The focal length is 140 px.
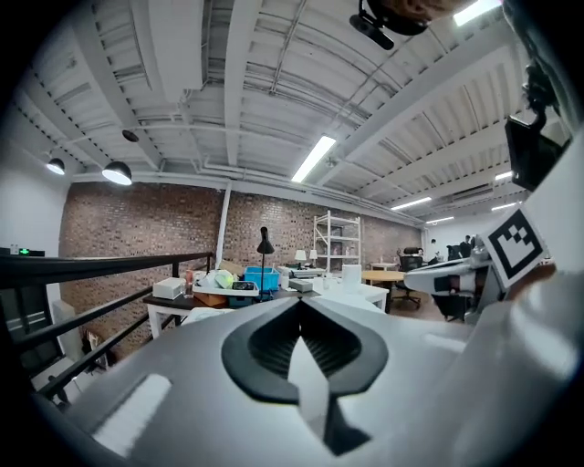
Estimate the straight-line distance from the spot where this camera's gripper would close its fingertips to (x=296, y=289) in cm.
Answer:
114.1

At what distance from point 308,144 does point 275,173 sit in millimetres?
1264

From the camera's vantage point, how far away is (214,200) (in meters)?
2.769

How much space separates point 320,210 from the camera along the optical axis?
366.0 cm

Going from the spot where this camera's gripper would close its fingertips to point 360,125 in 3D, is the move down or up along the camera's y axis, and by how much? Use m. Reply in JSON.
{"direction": "up", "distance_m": 1.681}

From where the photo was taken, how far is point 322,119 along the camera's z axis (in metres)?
1.728

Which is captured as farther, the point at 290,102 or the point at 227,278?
the point at 290,102

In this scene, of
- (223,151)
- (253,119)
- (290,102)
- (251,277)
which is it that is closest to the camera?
(251,277)

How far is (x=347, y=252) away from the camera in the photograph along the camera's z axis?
3073 millimetres

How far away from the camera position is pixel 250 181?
308.2 centimetres

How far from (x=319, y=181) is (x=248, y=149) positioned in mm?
1619

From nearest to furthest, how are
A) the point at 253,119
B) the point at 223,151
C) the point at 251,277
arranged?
the point at 251,277, the point at 253,119, the point at 223,151

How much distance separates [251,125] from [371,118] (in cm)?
182.9

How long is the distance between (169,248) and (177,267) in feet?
6.175

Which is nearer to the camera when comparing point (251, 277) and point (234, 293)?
point (234, 293)

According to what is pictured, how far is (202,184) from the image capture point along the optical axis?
8.781ft

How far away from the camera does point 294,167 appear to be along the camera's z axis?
9.822 ft

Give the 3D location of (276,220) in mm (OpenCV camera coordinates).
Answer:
(-446, -231, 3198)

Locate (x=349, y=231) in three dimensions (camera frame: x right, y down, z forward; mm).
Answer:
(1567, 32, 3868)

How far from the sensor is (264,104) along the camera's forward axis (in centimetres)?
148.6

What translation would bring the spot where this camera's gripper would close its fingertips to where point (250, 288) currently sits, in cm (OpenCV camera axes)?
(-28.9, 30.9, 68.2)

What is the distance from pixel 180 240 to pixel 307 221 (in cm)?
295.9

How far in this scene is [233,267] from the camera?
1.135 meters

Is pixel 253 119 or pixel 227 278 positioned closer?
pixel 227 278

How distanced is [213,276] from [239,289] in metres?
0.174

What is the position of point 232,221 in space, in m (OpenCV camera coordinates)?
(-1.385, -0.195, 2.841)

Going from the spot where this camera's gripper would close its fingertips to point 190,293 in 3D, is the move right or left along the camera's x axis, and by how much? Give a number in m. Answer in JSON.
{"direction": "left", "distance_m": 0.715}
